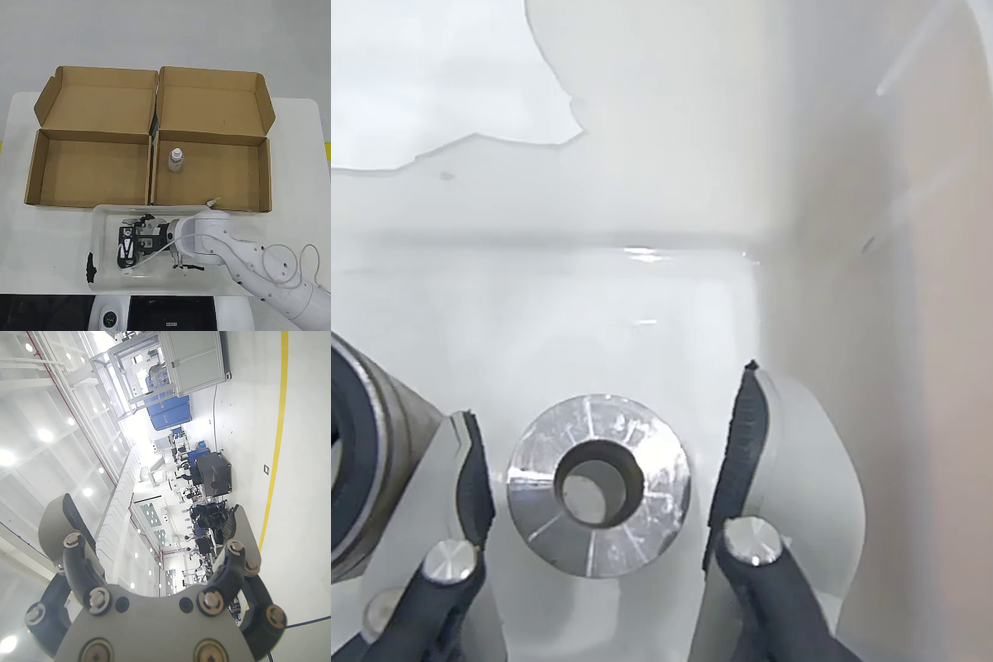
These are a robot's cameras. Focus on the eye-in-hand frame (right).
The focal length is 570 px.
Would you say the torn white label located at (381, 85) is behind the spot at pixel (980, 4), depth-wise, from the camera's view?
yes
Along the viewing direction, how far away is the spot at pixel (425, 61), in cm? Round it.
12 cm
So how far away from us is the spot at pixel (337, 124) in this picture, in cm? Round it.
13 cm
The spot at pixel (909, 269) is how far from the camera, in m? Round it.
0.12 m
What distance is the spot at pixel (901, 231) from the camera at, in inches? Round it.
5 in
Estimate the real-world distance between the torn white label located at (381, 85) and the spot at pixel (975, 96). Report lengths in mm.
113 mm
